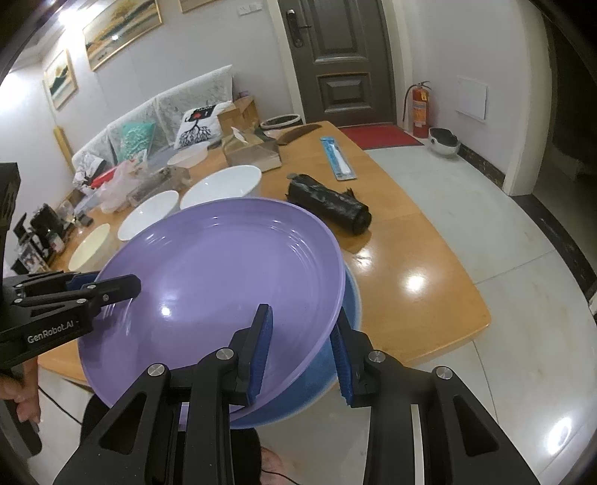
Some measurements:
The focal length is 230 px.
i need the depth for the surface at <184, 205>
Answer:
About 28.3 cm.
What distance separates the surface at <385, 356> from the camera?
Answer:
About 7.6 cm.
How much more distant than the surface at <350, 228> is the surface at <155, 124>?
Answer:
About 106.8 cm.
Which is farther away in this picture, the surface at <410, 345> or the surface at <271, 370>?
Answer:
The surface at <410, 345>.
Distance of the surface at <367, 168> from the lens?
Answer:
About 36.9 cm.
how far is the surface at <155, 124> from the surface at <385, 356> in real life
Answer:
About 198.2 cm.
